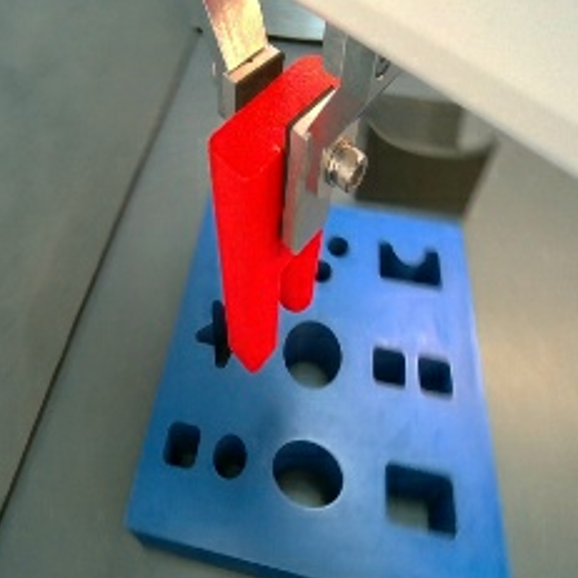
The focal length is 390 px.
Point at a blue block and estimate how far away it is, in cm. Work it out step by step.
Position in the image: (379, 479)
Edge pixels: (156, 402), (484, 402)
Size in pixels = 484 - 156 = 328 px
Real size ≈ 22.9 cm
Depth = focal length · real size / size in pixels = 390 · 22.9 / 328 = 27.2 cm
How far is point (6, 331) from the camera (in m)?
0.31
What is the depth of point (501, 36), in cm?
6.0
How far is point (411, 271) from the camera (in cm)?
33.5
